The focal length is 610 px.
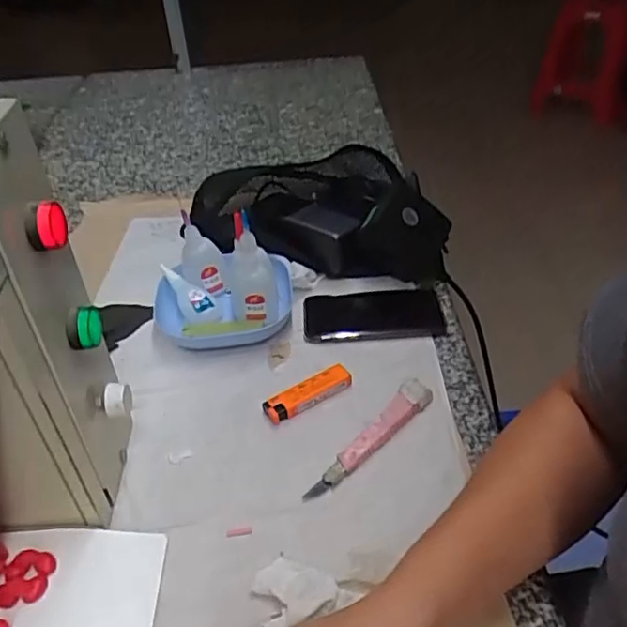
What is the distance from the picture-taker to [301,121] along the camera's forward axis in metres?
1.05

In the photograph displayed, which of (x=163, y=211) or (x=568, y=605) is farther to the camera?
(x=163, y=211)

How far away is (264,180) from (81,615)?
1.681 ft

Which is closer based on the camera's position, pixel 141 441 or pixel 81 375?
pixel 81 375

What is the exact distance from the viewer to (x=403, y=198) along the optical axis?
2.203 feet

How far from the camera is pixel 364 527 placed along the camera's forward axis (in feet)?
1.45

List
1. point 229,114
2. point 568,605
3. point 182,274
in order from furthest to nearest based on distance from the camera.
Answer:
point 229,114, point 182,274, point 568,605

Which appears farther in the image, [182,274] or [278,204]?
[278,204]

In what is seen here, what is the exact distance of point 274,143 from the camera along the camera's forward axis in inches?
39.09

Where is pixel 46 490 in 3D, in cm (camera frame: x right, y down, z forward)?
(-18.9, 12.5, 43.4)

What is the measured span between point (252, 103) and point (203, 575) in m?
0.90

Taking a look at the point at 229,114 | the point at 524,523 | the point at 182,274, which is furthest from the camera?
the point at 229,114

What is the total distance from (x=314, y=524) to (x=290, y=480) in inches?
1.66

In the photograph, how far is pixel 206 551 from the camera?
0.43 meters

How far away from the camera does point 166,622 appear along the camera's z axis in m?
0.39

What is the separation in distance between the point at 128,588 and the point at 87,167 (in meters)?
0.75

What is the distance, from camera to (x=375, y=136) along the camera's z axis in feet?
3.25

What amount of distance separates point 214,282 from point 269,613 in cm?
35.2

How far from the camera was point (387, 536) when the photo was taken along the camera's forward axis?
1.425ft

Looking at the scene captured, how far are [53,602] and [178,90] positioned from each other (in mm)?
1059

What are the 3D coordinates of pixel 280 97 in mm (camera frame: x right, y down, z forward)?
(-60, -392, 1112)

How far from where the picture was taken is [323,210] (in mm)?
713

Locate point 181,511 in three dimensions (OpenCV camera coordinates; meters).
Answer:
(-0.098, 0.148, 0.459)
